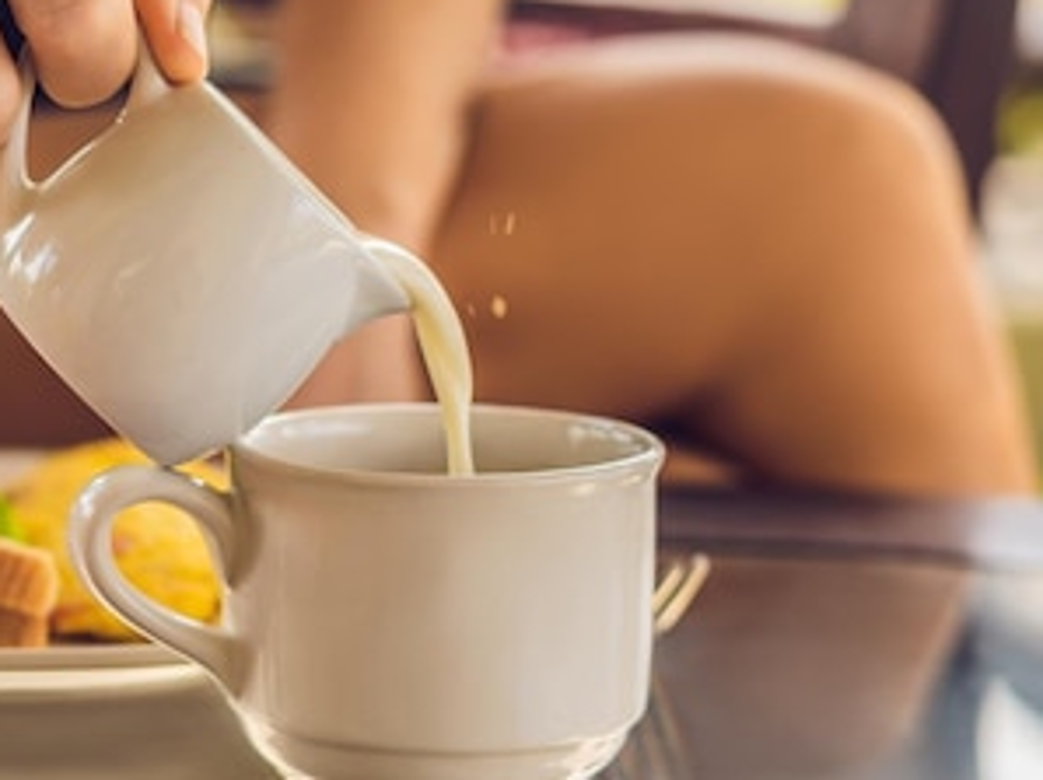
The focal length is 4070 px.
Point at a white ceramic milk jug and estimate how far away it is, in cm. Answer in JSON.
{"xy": [180, 267], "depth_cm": 88.3}
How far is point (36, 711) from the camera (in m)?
1.021
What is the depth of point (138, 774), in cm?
96.0
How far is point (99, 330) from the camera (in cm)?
89.3
